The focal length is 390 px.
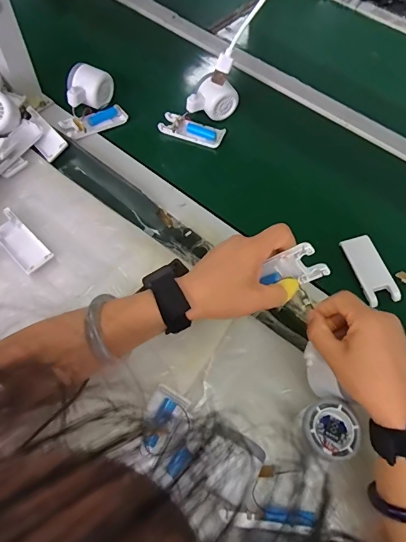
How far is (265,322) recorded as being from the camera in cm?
47.5

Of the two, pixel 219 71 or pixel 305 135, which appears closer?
pixel 219 71

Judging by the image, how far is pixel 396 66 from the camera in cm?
77.4

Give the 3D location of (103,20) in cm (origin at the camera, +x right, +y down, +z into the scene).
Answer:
(-19.7, -49.6, 77.2)

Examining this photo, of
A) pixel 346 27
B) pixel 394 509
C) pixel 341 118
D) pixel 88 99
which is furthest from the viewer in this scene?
pixel 346 27

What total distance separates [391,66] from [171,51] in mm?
439

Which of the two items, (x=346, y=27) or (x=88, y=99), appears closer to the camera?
(x=88, y=99)

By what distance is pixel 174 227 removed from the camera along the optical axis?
1.780 ft

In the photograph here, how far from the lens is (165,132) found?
0.629m

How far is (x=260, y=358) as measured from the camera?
0.483 metres

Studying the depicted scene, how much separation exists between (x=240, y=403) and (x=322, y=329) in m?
0.175

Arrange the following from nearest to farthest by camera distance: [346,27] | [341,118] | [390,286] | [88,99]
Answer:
[390,286]
[88,99]
[341,118]
[346,27]

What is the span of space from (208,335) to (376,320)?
18.9 cm

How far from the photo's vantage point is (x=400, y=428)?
1.051 feet

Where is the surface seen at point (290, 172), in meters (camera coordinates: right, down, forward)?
(0.176, -0.199, 0.785)

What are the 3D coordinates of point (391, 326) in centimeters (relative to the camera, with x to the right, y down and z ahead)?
(16.8, 4.9, 34.6)

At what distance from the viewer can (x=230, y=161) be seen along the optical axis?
76.7 centimetres

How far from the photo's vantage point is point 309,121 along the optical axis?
2.337ft

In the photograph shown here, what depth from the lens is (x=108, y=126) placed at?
0.631 meters

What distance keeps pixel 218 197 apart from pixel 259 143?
0.135m

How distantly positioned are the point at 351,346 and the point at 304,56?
64.2 cm

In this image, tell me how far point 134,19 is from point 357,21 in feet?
1.552

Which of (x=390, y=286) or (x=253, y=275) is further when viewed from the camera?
(x=390, y=286)
